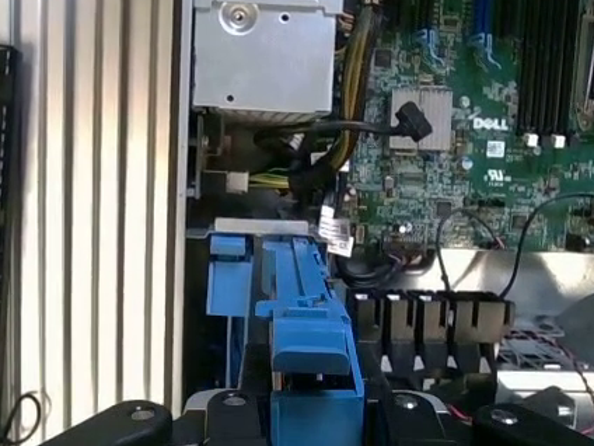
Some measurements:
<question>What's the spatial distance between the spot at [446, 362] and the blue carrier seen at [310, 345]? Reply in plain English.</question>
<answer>approx 9.7 inches</answer>
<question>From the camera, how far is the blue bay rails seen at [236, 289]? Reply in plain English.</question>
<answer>It's roughly 10.5 inches from the lens.</answer>
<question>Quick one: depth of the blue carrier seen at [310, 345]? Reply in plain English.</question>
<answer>4.8 inches, roughly.</answer>
